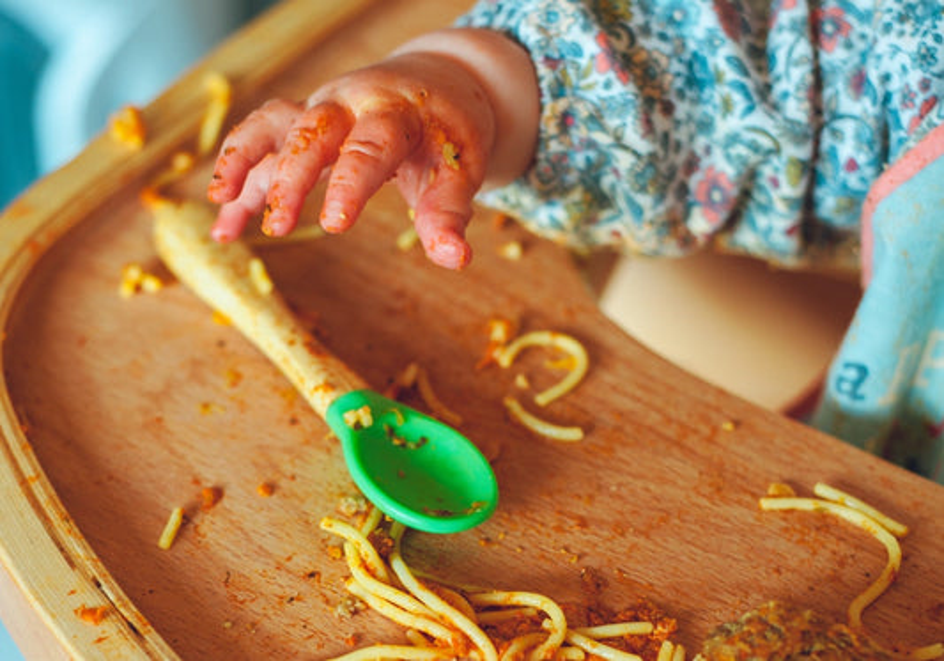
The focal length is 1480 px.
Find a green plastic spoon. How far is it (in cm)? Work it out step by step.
Pixel: (355, 412)
Edge pixels: (153, 209), (475, 525)
Apparent size = √((475 − 153)² + (525 − 209)²) = 451 px
True size ≈ 11.8 cm
Depth = focal length × true size ÷ apparent size = 1480 × 11.8 ÷ 451 = 38.7 cm
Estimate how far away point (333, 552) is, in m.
0.370
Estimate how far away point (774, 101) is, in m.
0.429
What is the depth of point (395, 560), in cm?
36.7
